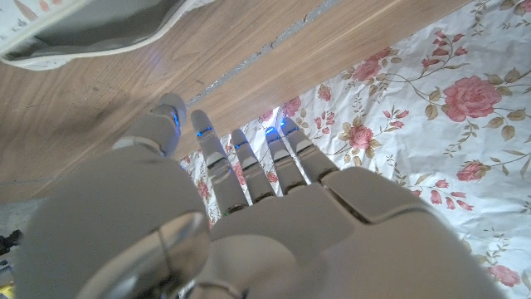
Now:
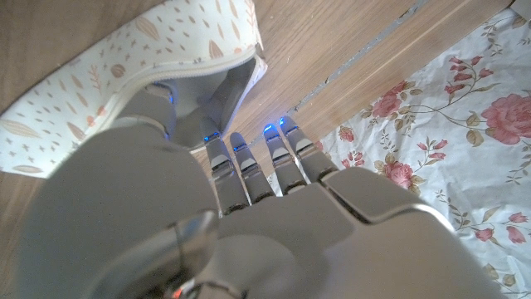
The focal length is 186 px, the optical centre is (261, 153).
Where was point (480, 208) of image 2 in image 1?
[417, 173]
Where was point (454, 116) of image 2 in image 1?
[421, 89]
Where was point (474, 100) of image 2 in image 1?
[442, 77]
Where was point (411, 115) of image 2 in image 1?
[386, 82]
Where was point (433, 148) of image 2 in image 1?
[395, 116]
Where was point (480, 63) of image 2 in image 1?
[460, 41]
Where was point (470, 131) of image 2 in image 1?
[430, 105]
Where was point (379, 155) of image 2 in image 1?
[349, 117]
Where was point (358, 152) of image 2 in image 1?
[331, 112]
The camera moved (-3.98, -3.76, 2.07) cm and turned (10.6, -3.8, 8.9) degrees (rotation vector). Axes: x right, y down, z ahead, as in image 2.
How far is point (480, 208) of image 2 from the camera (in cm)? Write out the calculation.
In image 1: (417, 173)
Lens distortion: small
Without the rotation = (417, 173) rotated by (-10.6, 3.8, -8.9) degrees = (448, 183)
Parallax in x = 448 - 480 = -32 px
Pixels from centre = 448 - 261 = 187 px
Depth = (focal length × move right - pixels from centre × move ahead) / parallax = (186 × (-3.98) - 187 × 2.07) / (-32) = (-740.28 - 387.09) / (-32) = -1127.37 / (-32) = 35.2 cm
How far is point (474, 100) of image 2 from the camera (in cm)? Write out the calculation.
In image 1: (442, 77)
Lens distortion: small, but non-square pixels can throw off triangulation
Depth ≈ 36.7 cm
